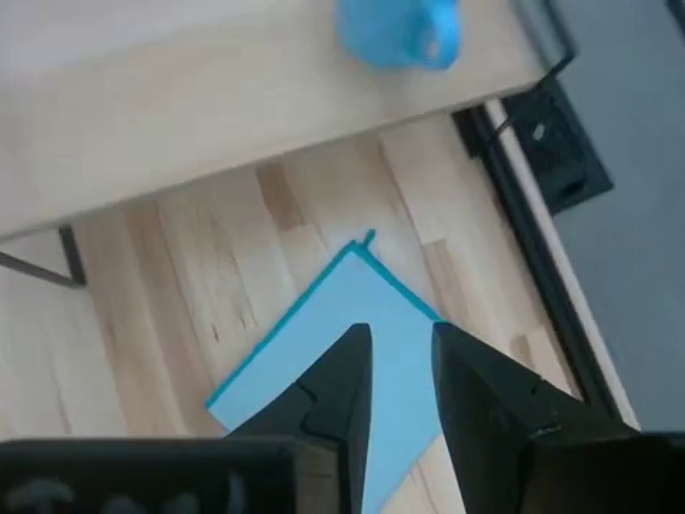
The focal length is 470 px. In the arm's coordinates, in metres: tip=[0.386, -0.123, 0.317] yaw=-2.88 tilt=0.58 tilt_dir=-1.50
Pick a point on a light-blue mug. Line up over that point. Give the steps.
Light-blue mug: at (401, 33)
Where the gripper would land: (323, 353)
Gap right in the picture ≈ 0.032 m
Gap up in the picture ≈ 0.187 m
Picture right, in the arm's axes = (cos(yaw), sin(yaw)) = (cos(-2.88), sin(-2.88)) = (-0.966, -0.259)
Picture up, in the arm's axes = (-sin(yaw), cos(yaw)) = (0.259, -0.966)
Move = gap right × picture right + gap up × picture up = 0.032 × (-0.966, -0.259) + 0.187 × (0.259, -0.966) = (0.018, -0.189) m
New position = tip + move = (0.386, -0.123) + (0.018, -0.189) = (0.404, -0.312) m
Length of the move = √(0.018² + (-0.189)²) = 0.190 m
Lined up to begin with (within 0.02 m)? 0.190 ≥ 0.02, so no
